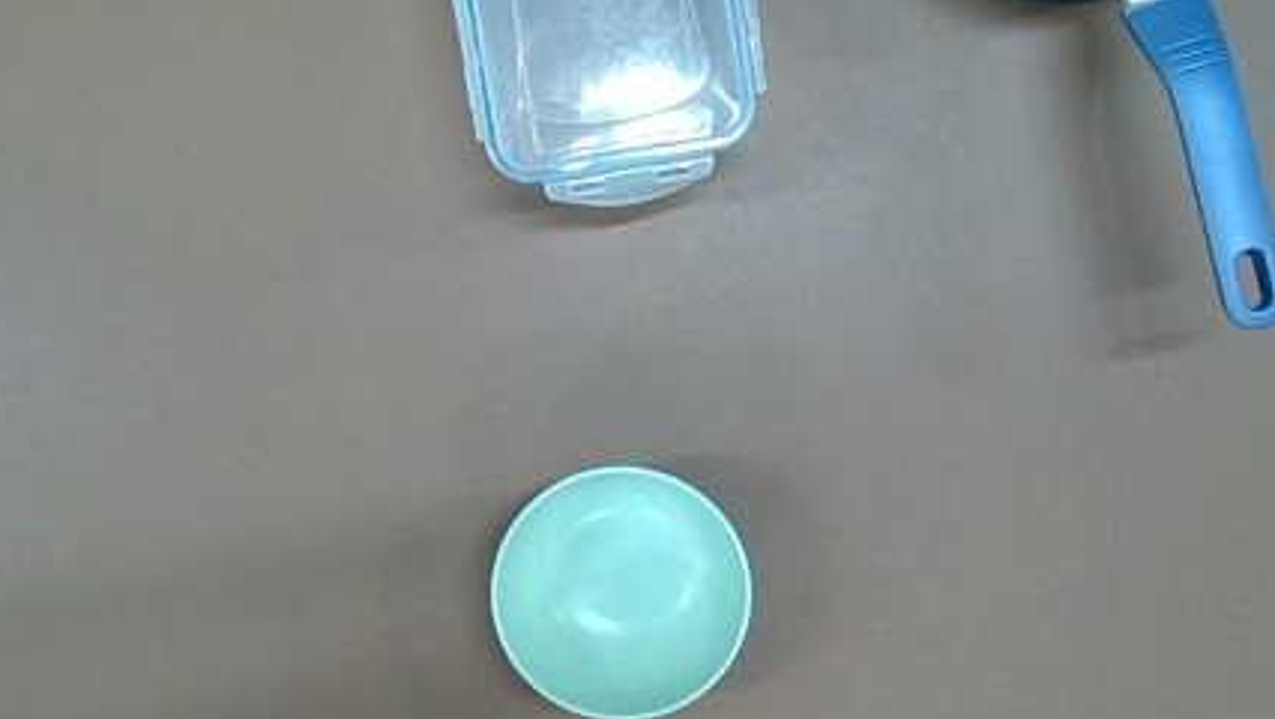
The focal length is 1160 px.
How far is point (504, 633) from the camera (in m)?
0.607
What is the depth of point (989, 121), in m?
0.603
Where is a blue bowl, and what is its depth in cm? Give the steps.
Pixel: (618, 591)
Endpoints: (492, 594), (749, 594)
Size in the image = 749 − 492 = 257 px
Actual size ≈ 13.6 cm
Depth = focal length × actual size ÷ size in the image = 1160 × 13.6 ÷ 257 = 61.4 cm
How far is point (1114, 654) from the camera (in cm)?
63.5
